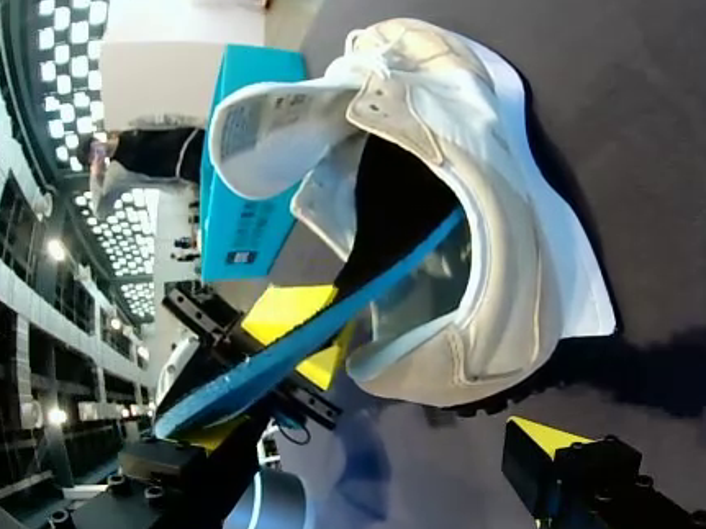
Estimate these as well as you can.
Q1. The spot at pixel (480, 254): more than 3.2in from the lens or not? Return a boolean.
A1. True

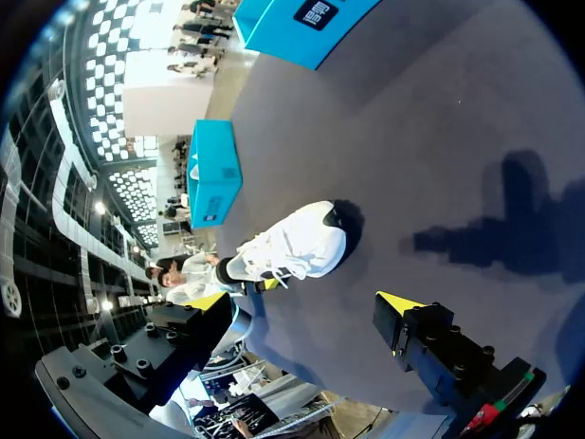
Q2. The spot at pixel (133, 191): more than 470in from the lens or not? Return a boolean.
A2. False

